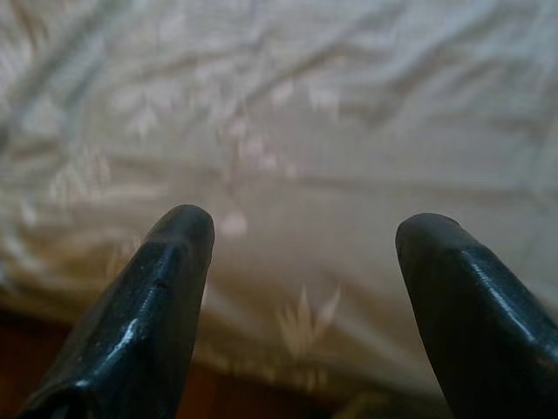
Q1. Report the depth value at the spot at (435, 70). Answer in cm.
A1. Maybe 33.9 cm.

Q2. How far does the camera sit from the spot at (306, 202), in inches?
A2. The depth is 11.2 in.

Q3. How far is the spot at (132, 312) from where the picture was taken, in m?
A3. I'd say 0.057 m.

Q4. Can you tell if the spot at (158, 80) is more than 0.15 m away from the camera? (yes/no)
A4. Yes

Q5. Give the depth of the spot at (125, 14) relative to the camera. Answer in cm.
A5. 37.9 cm from the camera.

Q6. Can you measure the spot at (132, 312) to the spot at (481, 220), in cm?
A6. About 28.4 cm.

